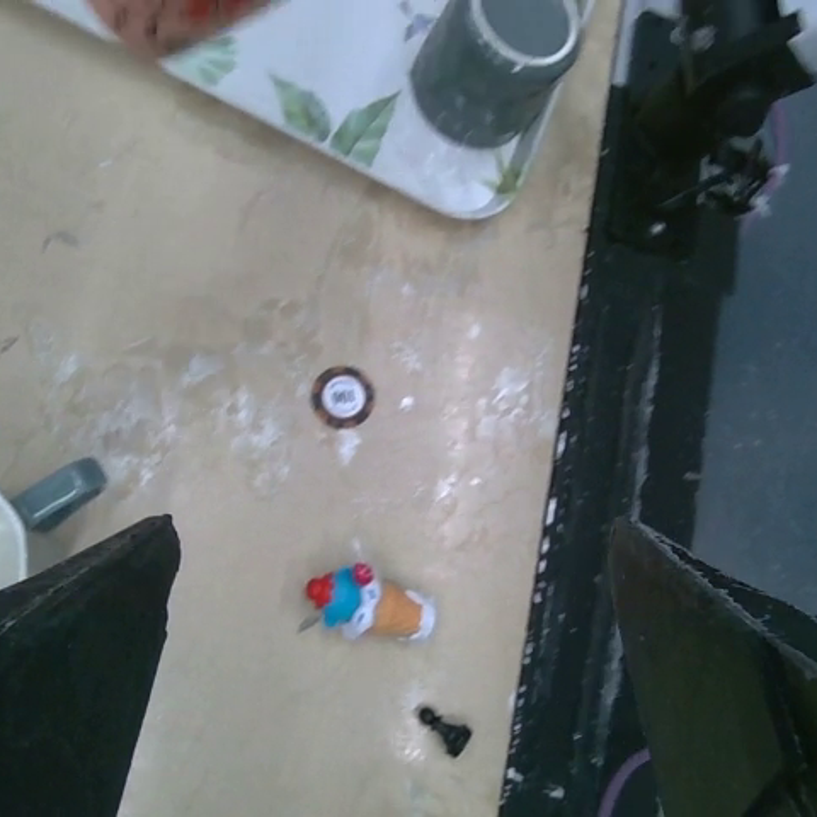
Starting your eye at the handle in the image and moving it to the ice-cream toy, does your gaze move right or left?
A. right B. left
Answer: A
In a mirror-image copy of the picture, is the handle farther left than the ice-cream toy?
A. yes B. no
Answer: B
